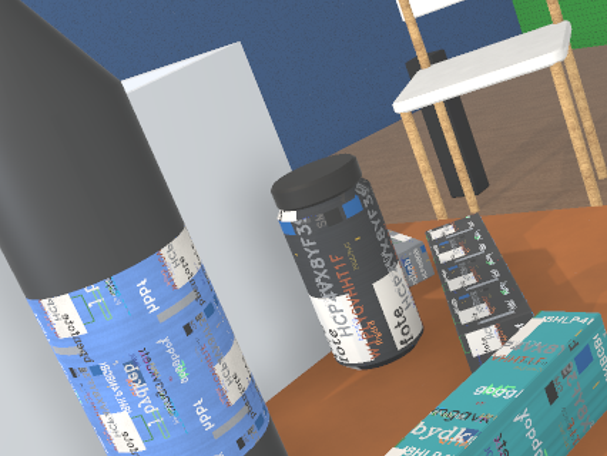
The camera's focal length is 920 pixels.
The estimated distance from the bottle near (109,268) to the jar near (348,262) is 18.7 cm.
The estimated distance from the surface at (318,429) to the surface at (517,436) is 16.7 cm.
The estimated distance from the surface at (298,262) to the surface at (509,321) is 14.5 cm.
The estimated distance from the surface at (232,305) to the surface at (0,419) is 16.6 cm.
